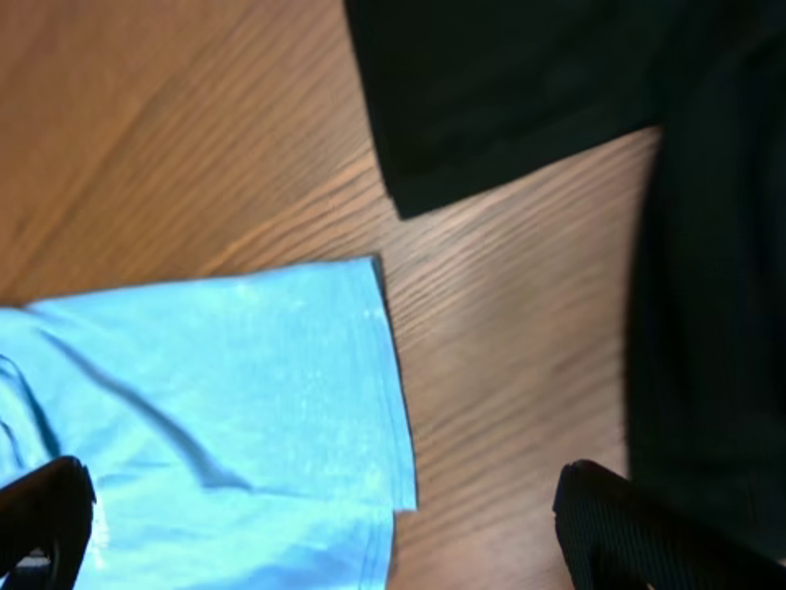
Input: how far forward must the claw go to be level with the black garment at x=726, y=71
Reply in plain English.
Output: The remaining forward travel before the fingers are even with the black garment at x=726, y=71 is 186 millimeters.
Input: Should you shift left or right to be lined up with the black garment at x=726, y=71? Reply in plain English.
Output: The side of the gripper that the black garment at x=726, y=71 is on is the right.
